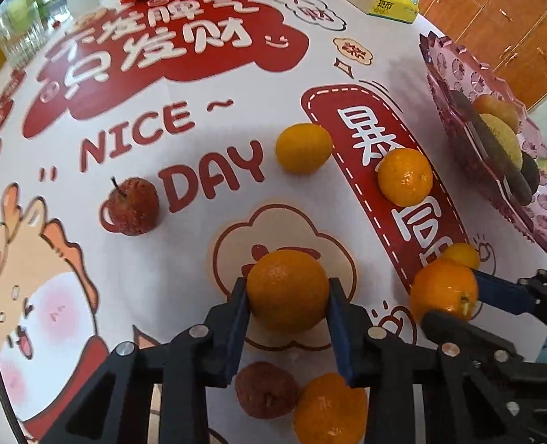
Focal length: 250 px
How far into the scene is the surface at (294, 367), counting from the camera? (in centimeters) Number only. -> 12.2
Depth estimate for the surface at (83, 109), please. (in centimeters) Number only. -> 15.3
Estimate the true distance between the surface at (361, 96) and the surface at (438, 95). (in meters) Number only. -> 0.075
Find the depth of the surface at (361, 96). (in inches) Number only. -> 7.9
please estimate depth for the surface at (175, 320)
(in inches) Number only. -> 4.8
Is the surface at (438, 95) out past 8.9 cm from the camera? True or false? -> true
